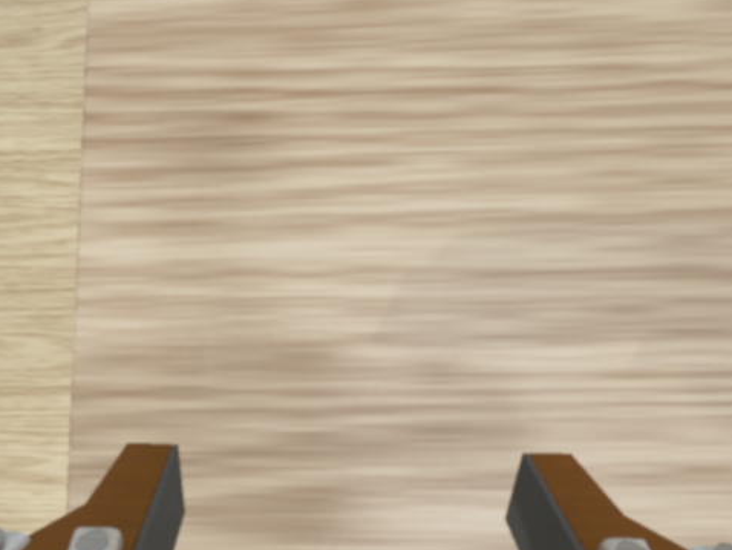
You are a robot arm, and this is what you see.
| forward reach from the jaw tips to point (317, 275) (centimeters) | 7 |
| horizontal and vertical TCP correction for point (317, 275) (centimeters; positive means right and down) | (-1, -2) |
